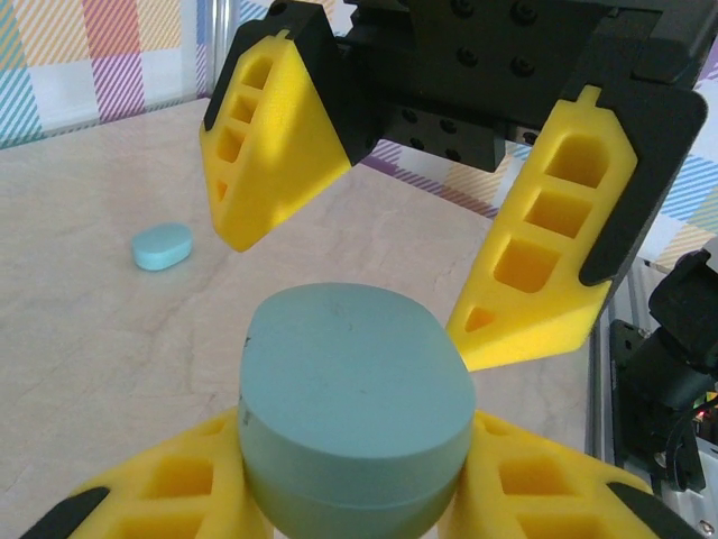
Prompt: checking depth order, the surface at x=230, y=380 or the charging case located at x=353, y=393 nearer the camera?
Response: It looks like the charging case located at x=353, y=393 is nearer.

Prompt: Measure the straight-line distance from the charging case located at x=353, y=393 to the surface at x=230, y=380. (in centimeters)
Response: ~30.5 cm

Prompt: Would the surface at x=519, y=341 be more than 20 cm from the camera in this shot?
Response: No.

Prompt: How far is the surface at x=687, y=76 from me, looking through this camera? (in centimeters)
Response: Somewhere near 8.3 cm.

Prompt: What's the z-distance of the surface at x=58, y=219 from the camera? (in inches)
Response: Approximately 17.6 in.

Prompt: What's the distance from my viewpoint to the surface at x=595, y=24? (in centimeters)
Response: I'd estimate 9.6 cm.

